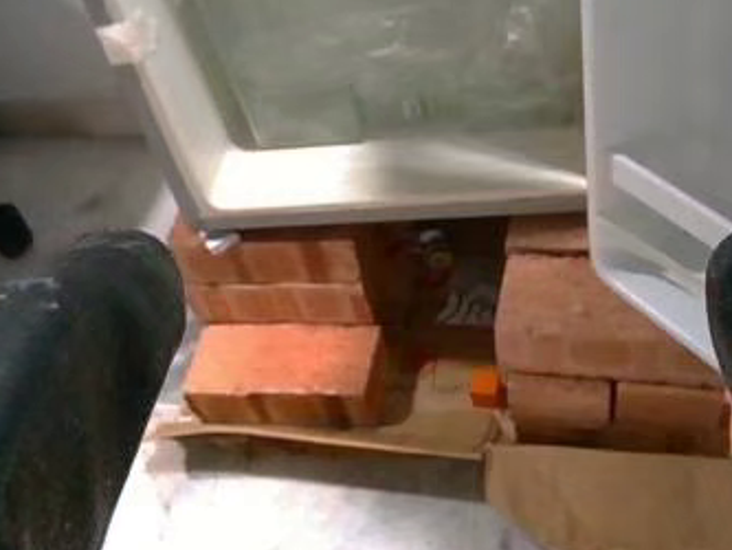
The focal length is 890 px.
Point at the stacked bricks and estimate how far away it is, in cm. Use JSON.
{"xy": [286, 357], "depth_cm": 97.8}
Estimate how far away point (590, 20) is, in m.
0.532
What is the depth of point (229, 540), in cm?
91.6
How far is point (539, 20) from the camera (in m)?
0.800
